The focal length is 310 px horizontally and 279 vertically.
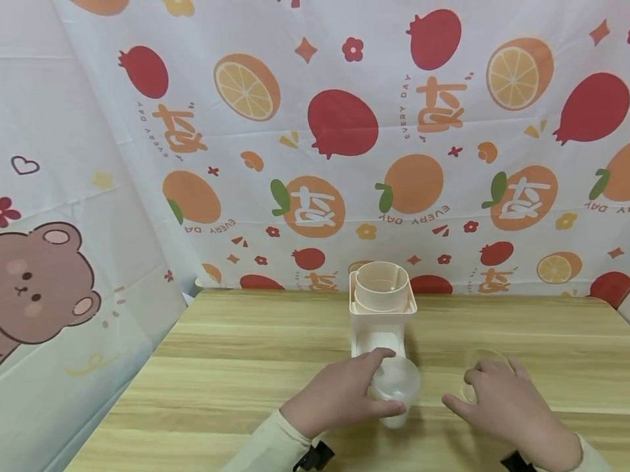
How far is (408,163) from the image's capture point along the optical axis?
532mm

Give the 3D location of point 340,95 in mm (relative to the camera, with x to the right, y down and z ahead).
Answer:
(40, -239, 473)

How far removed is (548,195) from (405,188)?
0.29 meters

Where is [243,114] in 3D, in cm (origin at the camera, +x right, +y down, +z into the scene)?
(-11.5, -22.1, 52.4)

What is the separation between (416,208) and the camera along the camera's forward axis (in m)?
0.59

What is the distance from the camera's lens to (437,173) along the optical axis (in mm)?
537

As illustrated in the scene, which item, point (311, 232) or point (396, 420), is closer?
point (396, 420)

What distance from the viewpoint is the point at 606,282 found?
2.133 ft

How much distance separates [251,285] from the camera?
809 millimetres

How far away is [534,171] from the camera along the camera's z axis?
528 mm

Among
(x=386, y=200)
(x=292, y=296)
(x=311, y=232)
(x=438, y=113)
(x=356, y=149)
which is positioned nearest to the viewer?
(x=438, y=113)

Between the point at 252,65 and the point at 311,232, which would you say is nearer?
the point at 252,65

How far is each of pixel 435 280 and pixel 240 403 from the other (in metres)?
0.48

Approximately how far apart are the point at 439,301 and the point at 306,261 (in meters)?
0.34

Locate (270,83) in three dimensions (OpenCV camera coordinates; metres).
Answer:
(-0.067, -0.260, 0.486)

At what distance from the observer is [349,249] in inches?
26.72

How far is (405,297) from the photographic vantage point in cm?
49.2

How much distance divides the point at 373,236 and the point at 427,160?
20.5 cm

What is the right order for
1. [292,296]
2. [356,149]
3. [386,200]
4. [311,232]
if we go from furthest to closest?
[292,296] > [311,232] > [386,200] > [356,149]

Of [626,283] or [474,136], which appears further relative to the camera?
[626,283]

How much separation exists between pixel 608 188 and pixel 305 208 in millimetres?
599

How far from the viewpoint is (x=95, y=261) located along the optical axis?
563 millimetres

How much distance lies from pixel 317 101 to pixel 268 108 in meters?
0.08
